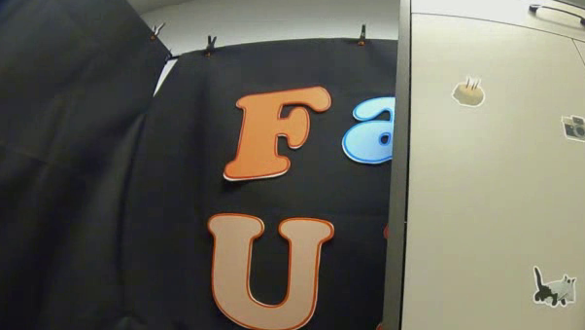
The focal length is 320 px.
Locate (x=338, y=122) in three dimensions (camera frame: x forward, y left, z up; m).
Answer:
(0.816, -0.117, 0.130)

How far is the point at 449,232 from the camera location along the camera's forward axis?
249mm

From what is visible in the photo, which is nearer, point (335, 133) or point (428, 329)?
point (428, 329)

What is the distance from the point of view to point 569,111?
10.05 inches

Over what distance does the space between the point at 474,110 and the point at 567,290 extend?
0.238 metres

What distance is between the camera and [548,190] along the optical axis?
23.0 cm

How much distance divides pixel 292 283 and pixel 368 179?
13.19 inches

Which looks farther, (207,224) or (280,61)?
(280,61)

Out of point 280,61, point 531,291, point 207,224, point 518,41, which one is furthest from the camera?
point 280,61

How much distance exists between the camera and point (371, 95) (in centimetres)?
83.3

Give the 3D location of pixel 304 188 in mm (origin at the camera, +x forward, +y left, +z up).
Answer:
(758, -29, -64)

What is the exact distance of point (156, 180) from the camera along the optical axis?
34.45 inches

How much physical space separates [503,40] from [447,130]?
0.685ft

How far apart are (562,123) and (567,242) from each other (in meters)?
0.160

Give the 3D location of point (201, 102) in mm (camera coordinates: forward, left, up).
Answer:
(983, 306, 236)

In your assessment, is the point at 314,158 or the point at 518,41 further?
the point at 314,158

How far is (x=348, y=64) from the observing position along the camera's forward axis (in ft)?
2.984

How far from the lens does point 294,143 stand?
0.818 meters

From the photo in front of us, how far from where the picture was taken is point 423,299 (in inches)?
9.10

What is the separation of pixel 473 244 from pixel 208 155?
773 mm

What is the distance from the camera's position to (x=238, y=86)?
0.976 meters

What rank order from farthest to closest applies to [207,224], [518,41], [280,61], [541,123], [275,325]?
1. [280,61]
2. [207,224]
3. [275,325]
4. [518,41]
5. [541,123]

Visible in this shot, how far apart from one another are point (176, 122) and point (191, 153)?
15.3 centimetres
